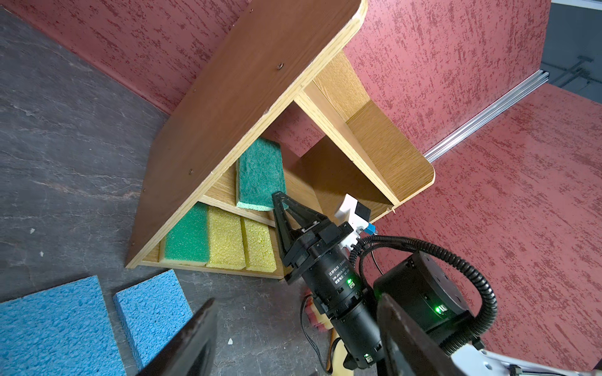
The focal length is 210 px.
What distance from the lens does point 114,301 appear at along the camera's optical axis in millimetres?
267

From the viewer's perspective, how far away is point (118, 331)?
0.843ft

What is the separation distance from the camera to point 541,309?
0.570 metres

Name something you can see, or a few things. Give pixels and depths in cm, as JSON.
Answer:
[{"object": "dark green sponge", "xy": [259, 174], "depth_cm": 32.9}]

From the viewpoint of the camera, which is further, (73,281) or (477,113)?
(477,113)

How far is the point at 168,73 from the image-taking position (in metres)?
0.514

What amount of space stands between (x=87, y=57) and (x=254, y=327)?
2.061 ft

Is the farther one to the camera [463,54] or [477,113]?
[477,113]

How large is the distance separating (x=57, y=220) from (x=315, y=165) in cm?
46.2

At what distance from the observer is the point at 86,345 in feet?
0.728

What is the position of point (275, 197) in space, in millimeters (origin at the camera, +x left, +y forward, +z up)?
(31, 292, -14)

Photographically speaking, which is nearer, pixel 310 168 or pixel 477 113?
pixel 310 168

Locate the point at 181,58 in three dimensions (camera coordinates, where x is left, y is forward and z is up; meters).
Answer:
(0.275, 0.499, 0.282)

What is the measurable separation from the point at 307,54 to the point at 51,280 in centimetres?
35.7

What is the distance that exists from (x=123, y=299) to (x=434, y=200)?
961 millimetres

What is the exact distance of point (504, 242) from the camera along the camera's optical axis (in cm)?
66.9

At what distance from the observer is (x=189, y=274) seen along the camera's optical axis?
1.183 ft

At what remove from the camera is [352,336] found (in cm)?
21.2
